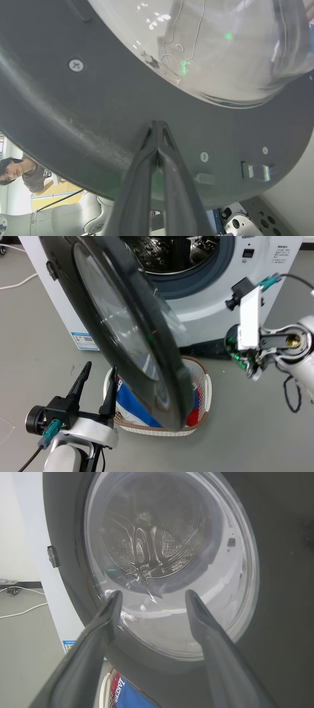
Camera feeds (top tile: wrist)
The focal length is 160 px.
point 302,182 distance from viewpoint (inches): 18.7
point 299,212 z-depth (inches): 18.4
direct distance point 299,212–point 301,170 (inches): 4.9
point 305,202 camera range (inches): 18.1
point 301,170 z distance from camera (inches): 18.9
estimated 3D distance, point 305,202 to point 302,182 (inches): 2.3
